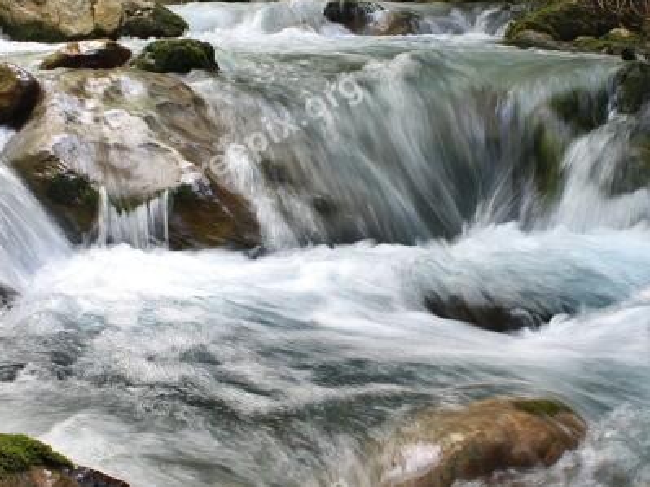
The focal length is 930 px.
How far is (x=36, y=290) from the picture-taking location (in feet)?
18.2

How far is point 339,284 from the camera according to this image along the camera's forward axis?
586 cm

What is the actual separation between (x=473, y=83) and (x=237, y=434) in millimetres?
5161

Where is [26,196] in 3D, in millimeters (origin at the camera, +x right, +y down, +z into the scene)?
(-1985, -316, 6186)

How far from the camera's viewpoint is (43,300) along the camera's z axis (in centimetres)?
537

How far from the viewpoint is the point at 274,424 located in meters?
4.05

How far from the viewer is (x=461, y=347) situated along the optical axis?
4.94 m

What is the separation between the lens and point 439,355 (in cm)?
478

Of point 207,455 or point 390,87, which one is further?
point 390,87

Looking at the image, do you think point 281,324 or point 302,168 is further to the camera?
point 302,168

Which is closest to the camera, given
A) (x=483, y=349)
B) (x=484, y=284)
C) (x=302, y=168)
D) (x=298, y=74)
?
(x=483, y=349)

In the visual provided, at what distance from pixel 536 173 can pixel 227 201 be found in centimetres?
263

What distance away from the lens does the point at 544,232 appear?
7.08 m

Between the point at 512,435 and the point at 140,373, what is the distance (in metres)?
1.78

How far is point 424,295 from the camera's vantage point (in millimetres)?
5655

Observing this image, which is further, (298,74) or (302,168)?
(298,74)

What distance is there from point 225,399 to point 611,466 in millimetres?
1658

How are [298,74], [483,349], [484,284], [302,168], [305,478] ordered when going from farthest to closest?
1. [298,74]
2. [302,168]
3. [484,284]
4. [483,349]
5. [305,478]

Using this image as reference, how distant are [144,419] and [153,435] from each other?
0.17 meters

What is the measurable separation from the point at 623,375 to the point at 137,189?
3.34 metres

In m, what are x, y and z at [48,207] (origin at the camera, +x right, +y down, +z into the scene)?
(-1.84, -0.24, 6.19)

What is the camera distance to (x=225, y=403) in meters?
4.20

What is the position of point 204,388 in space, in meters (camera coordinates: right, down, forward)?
(-0.55, 0.66, 4.32)
